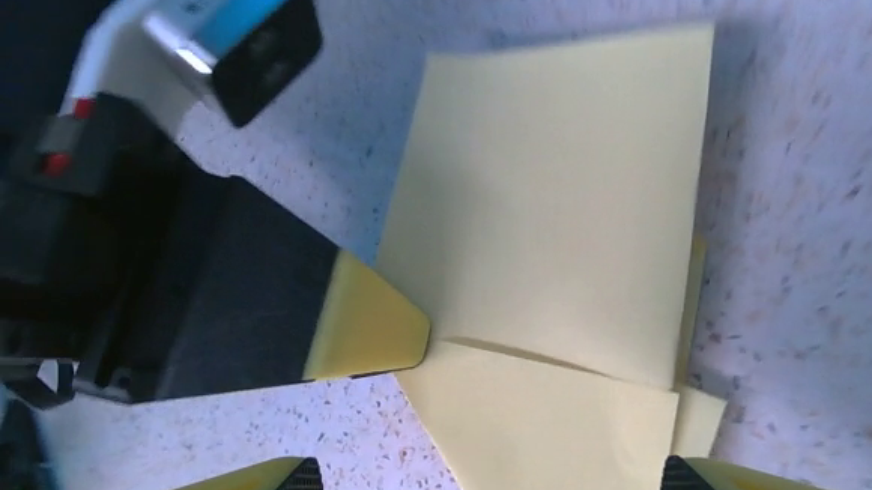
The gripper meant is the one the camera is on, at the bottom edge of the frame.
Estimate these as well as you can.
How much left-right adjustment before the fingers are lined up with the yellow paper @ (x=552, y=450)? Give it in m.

0.019 m to the right.

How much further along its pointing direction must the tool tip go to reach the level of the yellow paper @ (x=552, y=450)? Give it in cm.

~6.4 cm.

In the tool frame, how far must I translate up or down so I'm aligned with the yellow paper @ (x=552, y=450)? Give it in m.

0.053 m down.

